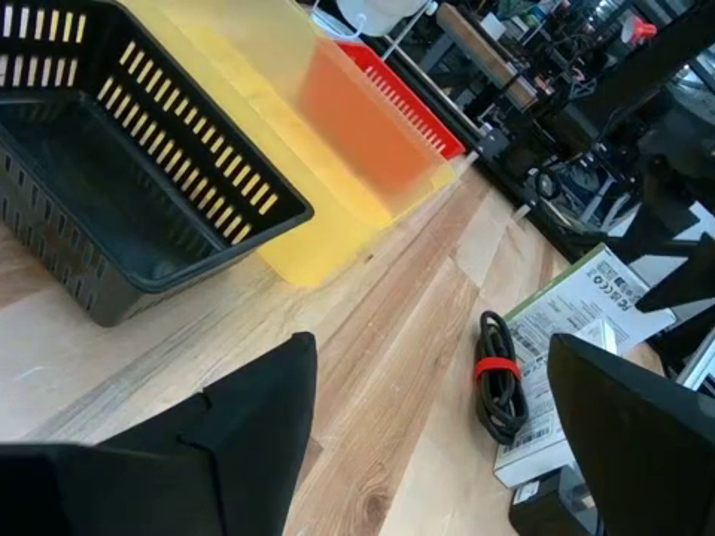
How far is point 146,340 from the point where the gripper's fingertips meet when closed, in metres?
0.154

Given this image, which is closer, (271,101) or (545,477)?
(545,477)

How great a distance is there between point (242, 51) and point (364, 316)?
0.916 ft

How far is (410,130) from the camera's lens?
0.406 metres

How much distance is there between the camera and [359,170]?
1.425 feet

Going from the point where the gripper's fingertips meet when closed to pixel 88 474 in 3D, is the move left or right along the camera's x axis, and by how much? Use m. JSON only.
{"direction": "left", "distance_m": 0.040}

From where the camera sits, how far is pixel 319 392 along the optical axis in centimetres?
25.5

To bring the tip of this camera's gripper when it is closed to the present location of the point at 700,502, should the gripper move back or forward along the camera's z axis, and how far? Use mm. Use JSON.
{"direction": "back", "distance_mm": 50}

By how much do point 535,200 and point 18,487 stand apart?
0.725m

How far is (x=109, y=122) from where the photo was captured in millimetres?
283

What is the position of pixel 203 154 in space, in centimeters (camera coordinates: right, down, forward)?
(-8.1, -6.1, 26.4)

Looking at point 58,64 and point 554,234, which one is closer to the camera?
point 58,64

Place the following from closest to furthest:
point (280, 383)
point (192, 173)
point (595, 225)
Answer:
1. point (280, 383)
2. point (192, 173)
3. point (595, 225)

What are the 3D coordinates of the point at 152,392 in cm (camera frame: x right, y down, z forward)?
(-8.3, 5.1, 20.2)

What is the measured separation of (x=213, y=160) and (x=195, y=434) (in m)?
0.221

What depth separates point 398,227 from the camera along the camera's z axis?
0.428 meters

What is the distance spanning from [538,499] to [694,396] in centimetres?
23.7

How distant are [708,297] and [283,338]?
0.290m

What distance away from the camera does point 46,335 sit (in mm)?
192

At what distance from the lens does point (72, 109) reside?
0.907ft

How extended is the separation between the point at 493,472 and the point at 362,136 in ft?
0.943

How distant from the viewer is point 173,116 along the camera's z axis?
264 millimetres

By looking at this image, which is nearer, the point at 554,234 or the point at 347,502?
the point at 347,502

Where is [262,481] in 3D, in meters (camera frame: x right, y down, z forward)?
(-0.015, 0.033, 0.075)

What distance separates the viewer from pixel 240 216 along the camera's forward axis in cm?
26.7

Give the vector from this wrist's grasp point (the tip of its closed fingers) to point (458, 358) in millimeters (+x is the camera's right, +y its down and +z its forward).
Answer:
(57, 47, 248)

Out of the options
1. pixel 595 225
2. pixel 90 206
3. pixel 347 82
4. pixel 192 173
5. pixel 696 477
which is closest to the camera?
pixel 696 477
